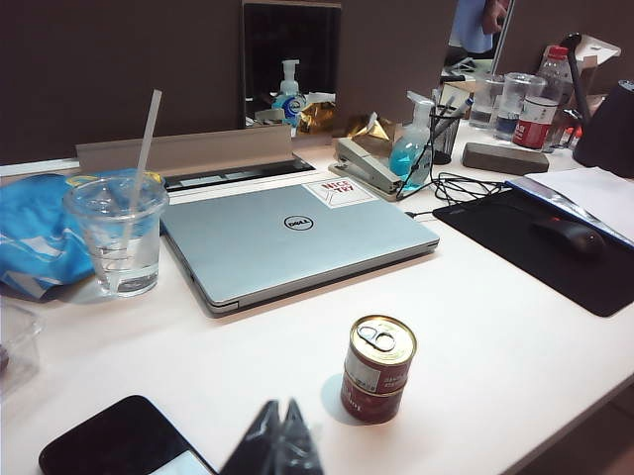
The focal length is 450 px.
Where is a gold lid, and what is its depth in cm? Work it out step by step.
Location: (379, 336)
Endpoints: (351, 339), (415, 339)
Apparent size = 415 - 351 = 64 px
True size ≈ 5.3 cm
Depth = focal length · true size / apparent size = 450 · 5.3 / 64 = 37.3 cm
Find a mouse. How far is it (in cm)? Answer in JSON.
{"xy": [571, 235], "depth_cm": 64.3}
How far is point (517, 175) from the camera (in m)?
0.904
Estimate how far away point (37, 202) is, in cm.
57.9
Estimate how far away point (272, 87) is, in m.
0.840
